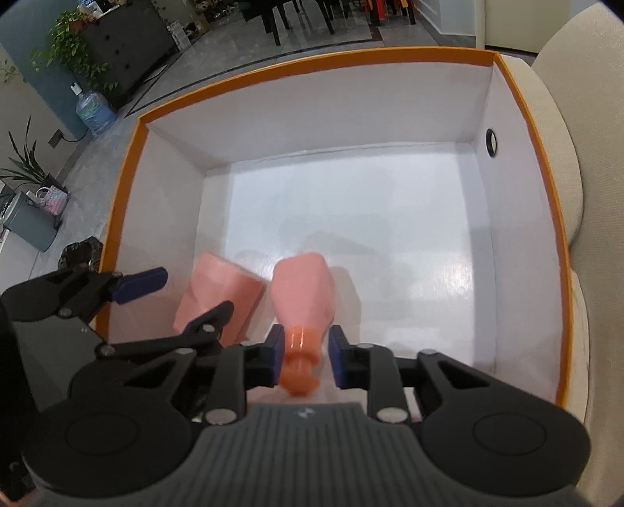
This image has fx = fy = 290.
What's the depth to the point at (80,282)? approximately 16.5 cm
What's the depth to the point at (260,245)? approximately 26.7 cm
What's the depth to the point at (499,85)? approximately 13.5 cm
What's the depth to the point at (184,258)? approximately 27.8 cm
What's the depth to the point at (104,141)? approximately 179.2 cm
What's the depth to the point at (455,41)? approximately 111.9 cm
